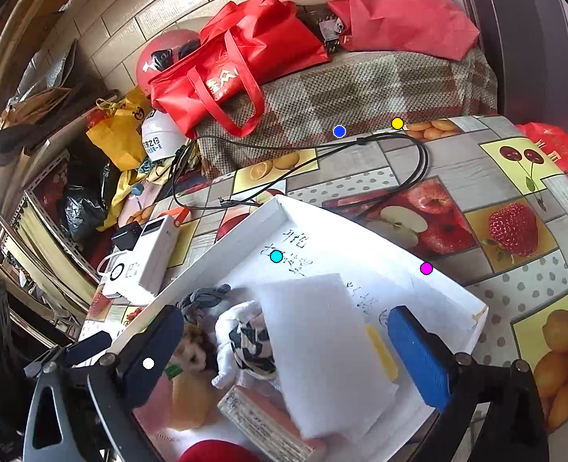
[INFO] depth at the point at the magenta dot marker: 15.4 cm
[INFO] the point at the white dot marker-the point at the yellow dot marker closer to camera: the point at the white dot marker
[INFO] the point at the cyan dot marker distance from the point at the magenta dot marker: 16.0 cm
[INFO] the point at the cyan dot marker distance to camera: 26.8 cm
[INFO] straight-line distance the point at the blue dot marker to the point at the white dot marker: 52.5 cm
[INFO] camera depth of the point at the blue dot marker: 49.0 cm
